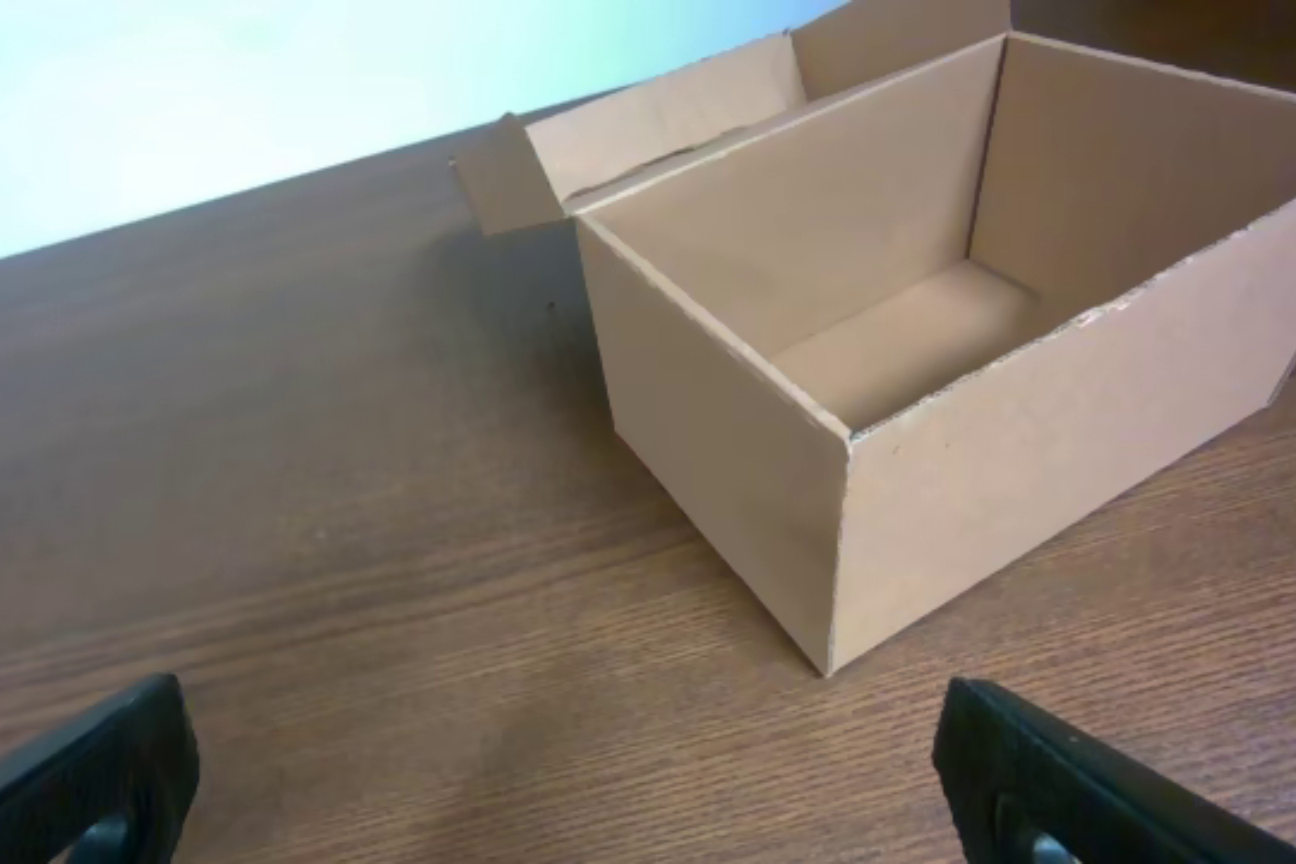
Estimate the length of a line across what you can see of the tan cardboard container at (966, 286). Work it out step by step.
Actual span ≈ 16.6 cm
Edge pixels: (866, 84), (1118, 492)
Span in pixels = √((1118 - 866)² + (492 - 84)²) = 480 px
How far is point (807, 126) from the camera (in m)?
0.278
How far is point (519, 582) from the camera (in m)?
0.284
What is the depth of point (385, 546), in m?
0.308
